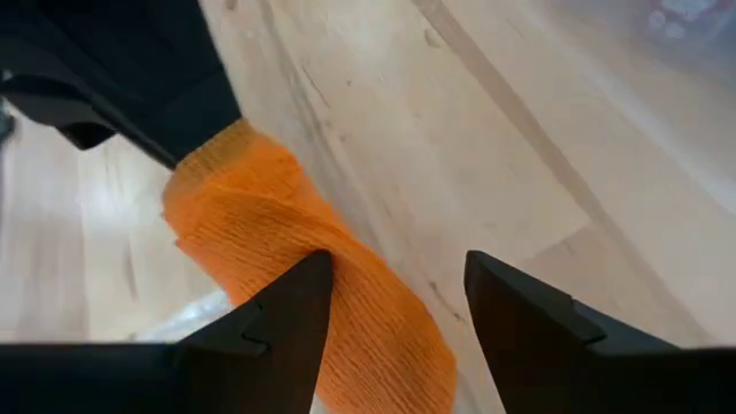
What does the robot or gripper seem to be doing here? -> Handling an orange cloth
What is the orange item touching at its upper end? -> The upper end of the orange item is against a black gripper-like object.
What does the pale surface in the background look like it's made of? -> Light wood or wood-look planks
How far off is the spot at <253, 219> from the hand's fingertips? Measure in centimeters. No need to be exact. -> Measured from the fingertips, the spot at <253, 219> is 5 centimeters away.
